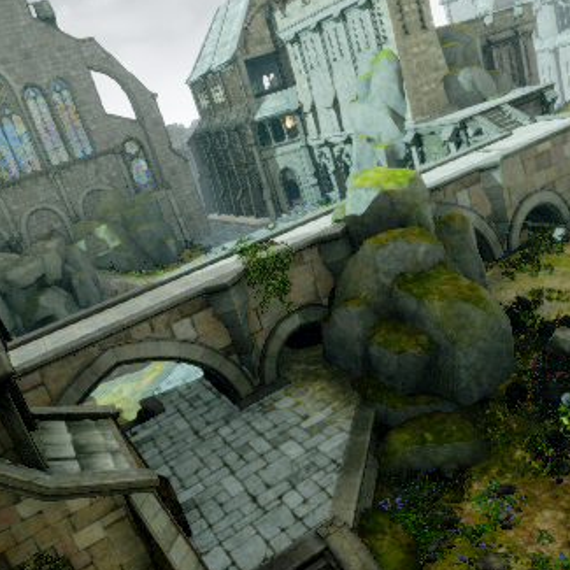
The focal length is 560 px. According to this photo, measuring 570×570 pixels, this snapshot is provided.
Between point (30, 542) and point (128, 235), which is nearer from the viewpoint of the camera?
point (30, 542)

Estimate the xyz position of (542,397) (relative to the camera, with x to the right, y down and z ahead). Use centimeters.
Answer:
(758, 328, 1675)

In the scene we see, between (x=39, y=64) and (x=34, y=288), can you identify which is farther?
(x=39, y=64)

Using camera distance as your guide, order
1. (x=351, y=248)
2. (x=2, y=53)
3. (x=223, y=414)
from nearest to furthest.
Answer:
(x=223, y=414), (x=351, y=248), (x=2, y=53)

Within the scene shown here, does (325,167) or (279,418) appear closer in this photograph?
(279,418)

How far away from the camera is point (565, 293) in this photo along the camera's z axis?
73.6 ft

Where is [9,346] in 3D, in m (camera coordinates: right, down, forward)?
(-10.43, 2.30, 21.12)

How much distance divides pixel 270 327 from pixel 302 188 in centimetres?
3066

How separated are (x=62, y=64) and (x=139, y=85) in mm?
6648

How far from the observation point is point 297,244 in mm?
22463

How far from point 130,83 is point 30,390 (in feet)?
127

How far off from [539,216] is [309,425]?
19.3m

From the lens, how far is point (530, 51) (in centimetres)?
4519

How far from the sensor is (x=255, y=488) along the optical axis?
17206 millimetres

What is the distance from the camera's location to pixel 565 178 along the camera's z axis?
2934 cm

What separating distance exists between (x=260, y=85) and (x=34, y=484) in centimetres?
5957

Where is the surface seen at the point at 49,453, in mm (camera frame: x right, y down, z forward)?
(-5435, 3872, 12966)

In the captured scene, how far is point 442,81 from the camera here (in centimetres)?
3808

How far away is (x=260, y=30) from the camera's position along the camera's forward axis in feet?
165

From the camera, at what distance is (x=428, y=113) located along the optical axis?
37.7 m

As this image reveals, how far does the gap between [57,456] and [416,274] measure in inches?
510

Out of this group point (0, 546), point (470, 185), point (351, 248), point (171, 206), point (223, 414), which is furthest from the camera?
point (171, 206)

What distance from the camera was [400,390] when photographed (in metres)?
19.0
